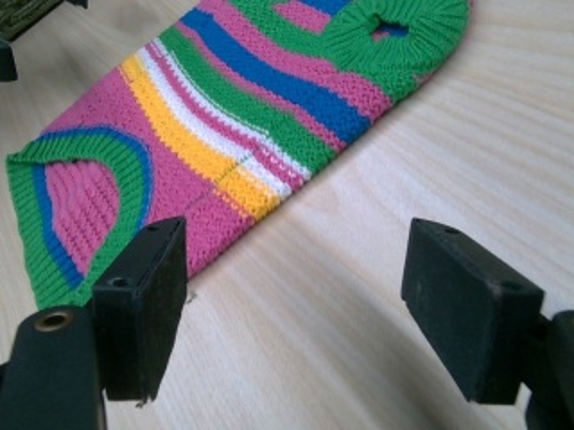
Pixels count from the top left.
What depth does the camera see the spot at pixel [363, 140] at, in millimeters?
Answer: Approximately 169 millimeters
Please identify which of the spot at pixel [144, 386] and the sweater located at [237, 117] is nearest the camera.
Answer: The spot at pixel [144, 386]
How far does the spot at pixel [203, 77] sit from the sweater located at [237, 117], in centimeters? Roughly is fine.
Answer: Approximately 4 centimeters
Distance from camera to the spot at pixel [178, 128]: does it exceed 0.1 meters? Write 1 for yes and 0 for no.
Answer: 1
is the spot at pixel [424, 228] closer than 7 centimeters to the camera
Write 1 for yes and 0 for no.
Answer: 0
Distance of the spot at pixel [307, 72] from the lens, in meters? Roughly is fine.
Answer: Approximately 0.19 meters
